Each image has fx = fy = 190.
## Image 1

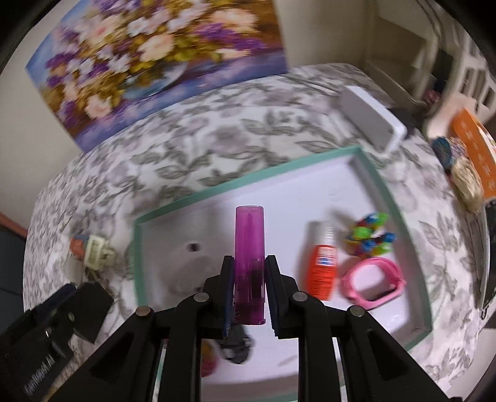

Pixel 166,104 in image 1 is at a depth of 13.6 inches.
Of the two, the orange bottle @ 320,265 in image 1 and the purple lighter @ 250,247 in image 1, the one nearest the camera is the purple lighter.
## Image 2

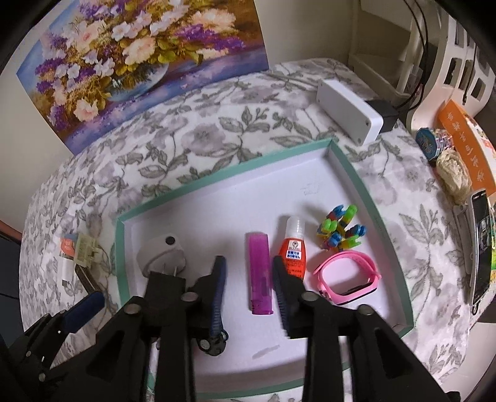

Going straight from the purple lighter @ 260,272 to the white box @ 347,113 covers 9.1 inches.
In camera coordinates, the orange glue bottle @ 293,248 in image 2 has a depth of 6.5 inches.
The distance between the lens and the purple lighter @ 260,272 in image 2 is 6.8 inches.
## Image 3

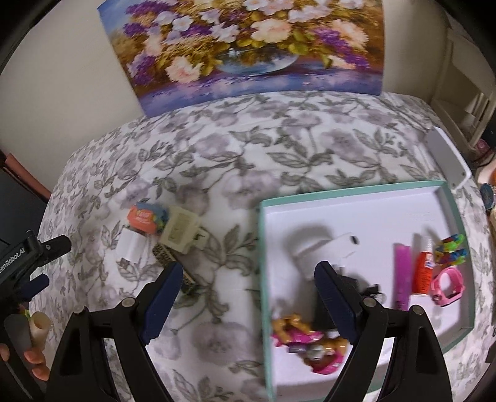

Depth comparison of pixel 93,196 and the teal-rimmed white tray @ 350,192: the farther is pixel 93,196.
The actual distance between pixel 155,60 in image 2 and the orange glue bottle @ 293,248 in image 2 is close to 16.4 inches.
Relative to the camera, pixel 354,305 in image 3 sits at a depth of 2.6 inches.
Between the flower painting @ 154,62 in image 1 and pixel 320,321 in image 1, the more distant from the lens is the flower painting @ 154,62 in image 1.
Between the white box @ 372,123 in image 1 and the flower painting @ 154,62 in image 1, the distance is 15.8 inches.
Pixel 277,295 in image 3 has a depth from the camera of 7.3 inches.
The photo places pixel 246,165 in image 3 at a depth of 10.6 inches.
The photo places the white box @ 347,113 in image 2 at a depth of 8.1 inches.
